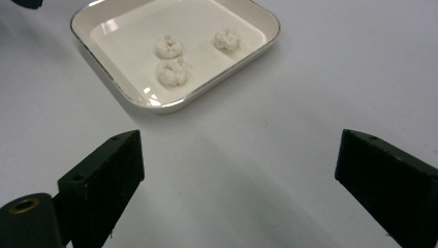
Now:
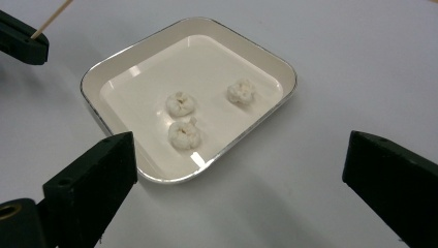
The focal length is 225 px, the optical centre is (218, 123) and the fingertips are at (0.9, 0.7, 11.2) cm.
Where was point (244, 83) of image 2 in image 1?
[230, 30]
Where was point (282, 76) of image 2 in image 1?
[265, 27]
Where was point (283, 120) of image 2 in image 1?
[264, 66]
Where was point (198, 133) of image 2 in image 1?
[185, 72]
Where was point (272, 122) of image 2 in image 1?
[254, 67]
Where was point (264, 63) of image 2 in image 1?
[251, 15]
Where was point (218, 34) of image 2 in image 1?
out of view
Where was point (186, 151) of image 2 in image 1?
[172, 88]
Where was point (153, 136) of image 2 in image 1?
[142, 75]
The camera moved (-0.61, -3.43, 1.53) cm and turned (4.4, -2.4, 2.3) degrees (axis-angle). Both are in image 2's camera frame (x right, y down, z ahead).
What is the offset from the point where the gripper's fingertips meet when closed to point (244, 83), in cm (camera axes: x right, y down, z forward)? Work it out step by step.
In image 1: (230, 30)
Lens distortion: small
Corrected for the turn = (230, 30) rotated by (-4.4, 2.4, -2.3) degrees = (236, 49)
Shift in y = 49 − 83 = -34 px
Pixels from centre = 49 − 123 = -74 px
Depth = (focal length × move down − pixels from centre × move ahead) ÷ shift = (225 × (-3.43) − (-74) × 1.53) ÷ (-34) = (-771.75 − (-113.22)) ÷ (-34) = -658.53 ÷ (-34) = 19.4 cm
Right of the camera = (x − centre x) × depth ÷ focal length = (244 − 218) × 19.4 ÷ 225 = 2.2 cm
Down from the camera = (y − centre y) × depth ÷ focal length = (83 − 123) × 19.4 ÷ 225 = -3.4 cm
Offset = (right, down, depth) − fingertips = (2.2, -3.4, 19.4) − (0.9, 0.7, 11.2) = (1.3, -4.1, 8.2) cm
Between the fingers? no
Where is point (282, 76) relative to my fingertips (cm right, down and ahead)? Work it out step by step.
In image 1: (265, 27)
Lens distortion: small
Corrected for the turn = (265, 27) rotated by (-4.4, 2.4, -2.3) degrees = (270, 44)
Shift in y = 44 − 76 = -32 px
Pixels from centre = 44 − 123 = -79 px
Depth = (focal length × move down − pixels from centre × move ahead) ÷ shift = (225 × (-3.43) − (-79) × 1.53) ÷ (-32) = (-771.75 − (-120.87)) ÷ (-32) = -650.88 ÷ (-32) = 20.3 cm
Right of the camera = (x − centre x) × depth ÷ focal length = (282 − 218) × 20.3 ÷ 225 = 5.8 cm
Down from the camera = (y − centre y) × depth ÷ focal length = (76 − 123) × 20.3 ÷ 225 = -4.2 cm
Offset = (right, down, depth) − fingertips = (5.8, -4.2, 20.3) − (0.9, 0.7, 11.2) = (4.9, -4.9, 9.1) cm
Between the fingers? no
